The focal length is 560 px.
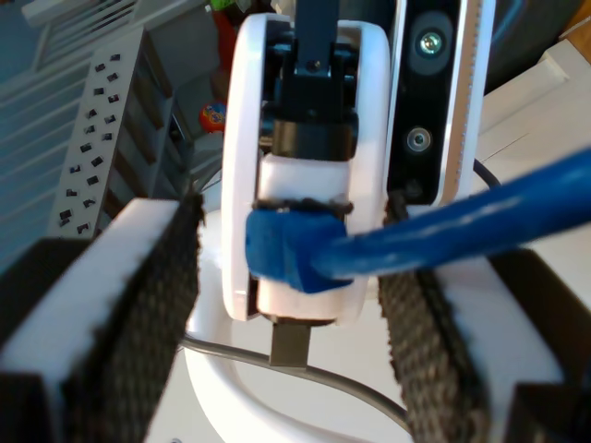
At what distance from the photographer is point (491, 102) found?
1.838 metres

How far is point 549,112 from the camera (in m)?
1.831

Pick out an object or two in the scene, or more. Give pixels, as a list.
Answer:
- perforated grey rail (102, 129)
- cable (462, 222)

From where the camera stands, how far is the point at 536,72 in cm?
190.0

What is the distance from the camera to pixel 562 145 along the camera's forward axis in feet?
5.813

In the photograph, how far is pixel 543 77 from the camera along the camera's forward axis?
1892 millimetres

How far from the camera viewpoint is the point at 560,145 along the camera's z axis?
5.813 feet

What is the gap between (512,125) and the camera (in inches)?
70.92
